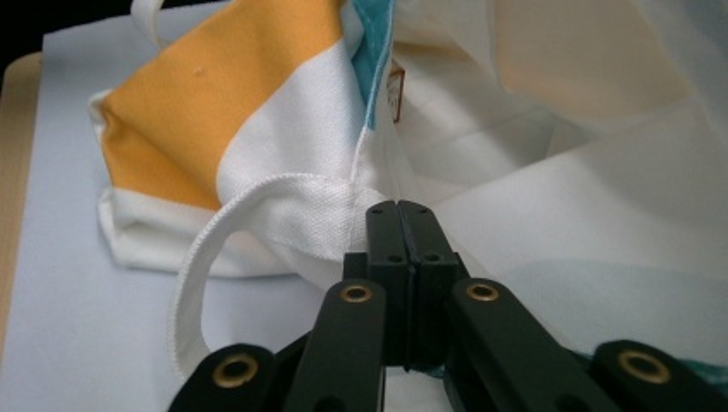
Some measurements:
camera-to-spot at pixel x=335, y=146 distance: 12.1 cm
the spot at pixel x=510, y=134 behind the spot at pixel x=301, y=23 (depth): 11.4 cm
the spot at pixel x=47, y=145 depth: 24.8 cm
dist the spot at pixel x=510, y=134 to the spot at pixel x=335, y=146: 17.8 cm
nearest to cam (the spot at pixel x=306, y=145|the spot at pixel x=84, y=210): the spot at pixel x=306, y=145
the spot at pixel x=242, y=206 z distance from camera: 11.3 cm
